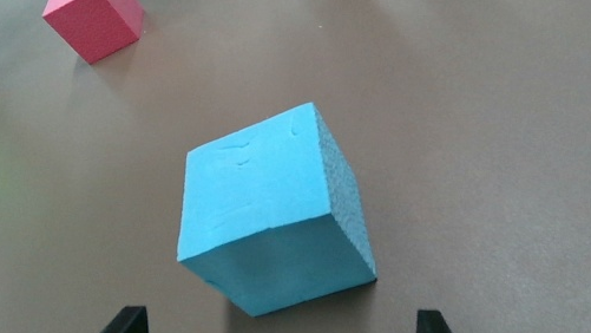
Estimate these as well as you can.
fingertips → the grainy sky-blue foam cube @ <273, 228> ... 33 millimeters
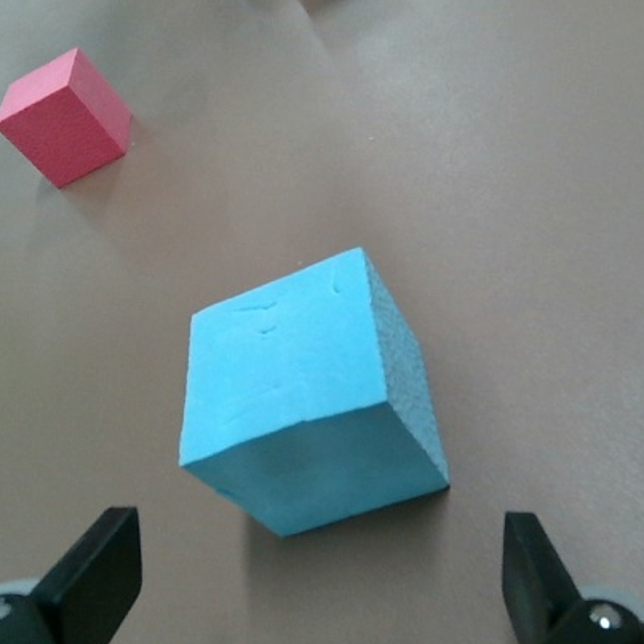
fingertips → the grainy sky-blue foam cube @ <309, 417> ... 29 millimeters
